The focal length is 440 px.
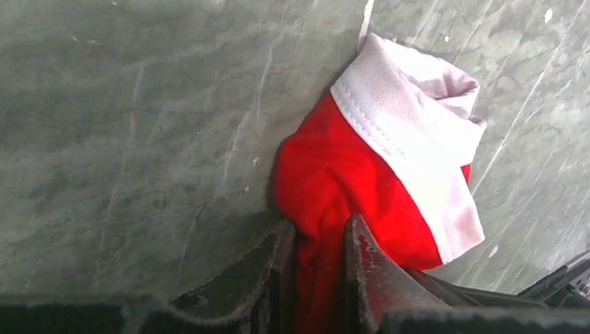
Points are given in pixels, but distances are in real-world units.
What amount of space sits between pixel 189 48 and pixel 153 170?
3.2 centimetres

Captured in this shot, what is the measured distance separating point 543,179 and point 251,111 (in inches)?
9.74

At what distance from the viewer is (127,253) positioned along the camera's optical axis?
122mm

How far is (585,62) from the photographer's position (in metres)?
0.243

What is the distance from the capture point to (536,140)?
0.250 metres

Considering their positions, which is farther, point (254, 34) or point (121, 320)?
point (254, 34)

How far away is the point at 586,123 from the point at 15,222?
1.074ft

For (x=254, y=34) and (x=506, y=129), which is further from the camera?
(x=506, y=129)

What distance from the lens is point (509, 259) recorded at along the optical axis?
31.5cm

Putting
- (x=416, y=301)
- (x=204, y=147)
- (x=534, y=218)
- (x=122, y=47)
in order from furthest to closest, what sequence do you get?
(x=534, y=218)
(x=204, y=147)
(x=122, y=47)
(x=416, y=301)

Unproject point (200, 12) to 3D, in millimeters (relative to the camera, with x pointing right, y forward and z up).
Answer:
(-22, 104, 36)

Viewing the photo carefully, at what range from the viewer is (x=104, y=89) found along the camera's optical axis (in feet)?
0.330

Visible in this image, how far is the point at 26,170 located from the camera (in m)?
0.099

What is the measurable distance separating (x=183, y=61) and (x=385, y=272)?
6.8 centimetres

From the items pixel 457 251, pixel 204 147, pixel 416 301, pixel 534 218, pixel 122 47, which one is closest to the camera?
pixel 416 301

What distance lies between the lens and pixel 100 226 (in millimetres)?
114

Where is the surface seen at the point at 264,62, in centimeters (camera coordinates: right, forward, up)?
(-0.8, 12.0, 2.8)

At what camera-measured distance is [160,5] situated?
0.325ft

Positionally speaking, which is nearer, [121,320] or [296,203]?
[121,320]

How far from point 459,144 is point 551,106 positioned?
12.3cm

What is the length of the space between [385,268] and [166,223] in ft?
0.210

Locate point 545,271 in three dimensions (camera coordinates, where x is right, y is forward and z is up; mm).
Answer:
(244, 400, -102)

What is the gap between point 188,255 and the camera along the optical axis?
0.444 ft
